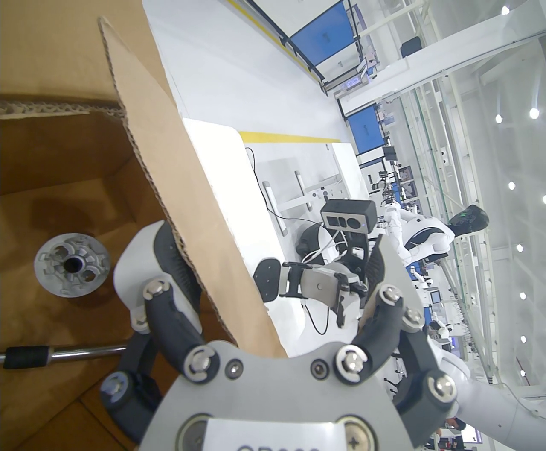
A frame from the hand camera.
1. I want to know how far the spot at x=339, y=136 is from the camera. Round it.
5.5 m
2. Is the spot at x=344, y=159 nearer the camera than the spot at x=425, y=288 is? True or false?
True
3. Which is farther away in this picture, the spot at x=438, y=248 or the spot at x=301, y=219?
The spot at x=301, y=219
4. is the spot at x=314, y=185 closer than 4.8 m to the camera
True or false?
True
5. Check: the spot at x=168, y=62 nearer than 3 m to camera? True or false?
True
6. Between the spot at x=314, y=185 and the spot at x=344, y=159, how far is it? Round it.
1.3 m
